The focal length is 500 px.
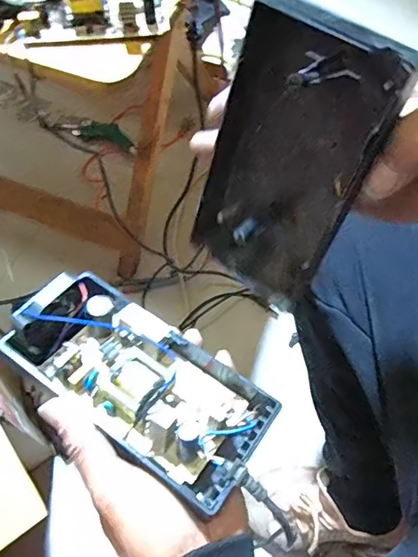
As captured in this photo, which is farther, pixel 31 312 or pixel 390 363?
pixel 390 363

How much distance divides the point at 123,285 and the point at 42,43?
543 millimetres

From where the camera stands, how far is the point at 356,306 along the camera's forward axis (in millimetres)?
434

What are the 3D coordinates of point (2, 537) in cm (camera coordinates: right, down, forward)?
(-20.9, 26.2, 50.7)

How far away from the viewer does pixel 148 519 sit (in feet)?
0.908

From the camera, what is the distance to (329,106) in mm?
264

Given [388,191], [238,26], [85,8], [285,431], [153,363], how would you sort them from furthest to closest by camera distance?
[238,26]
[285,431]
[85,8]
[153,363]
[388,191]

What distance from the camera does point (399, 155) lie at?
0.801 ft

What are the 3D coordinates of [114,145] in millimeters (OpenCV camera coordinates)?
(-208, -291, 1076)

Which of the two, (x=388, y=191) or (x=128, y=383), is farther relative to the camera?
(x=128, y=383)

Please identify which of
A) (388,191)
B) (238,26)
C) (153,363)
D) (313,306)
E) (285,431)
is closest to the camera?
(388,191)

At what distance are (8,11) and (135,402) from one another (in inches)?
13.37

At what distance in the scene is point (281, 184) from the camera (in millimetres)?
306

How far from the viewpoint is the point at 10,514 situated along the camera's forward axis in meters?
0.519

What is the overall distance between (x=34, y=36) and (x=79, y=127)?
2.257 ft

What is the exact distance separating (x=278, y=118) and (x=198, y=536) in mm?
240

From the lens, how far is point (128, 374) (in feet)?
1.025

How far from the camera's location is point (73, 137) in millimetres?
1051

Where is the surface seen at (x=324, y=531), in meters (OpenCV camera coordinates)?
(0.148, 0.325, 0.649)

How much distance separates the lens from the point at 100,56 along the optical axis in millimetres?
407

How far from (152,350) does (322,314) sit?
18.9 cm

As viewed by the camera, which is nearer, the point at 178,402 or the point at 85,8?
the point at 178,402

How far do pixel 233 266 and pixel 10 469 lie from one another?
1.200ft
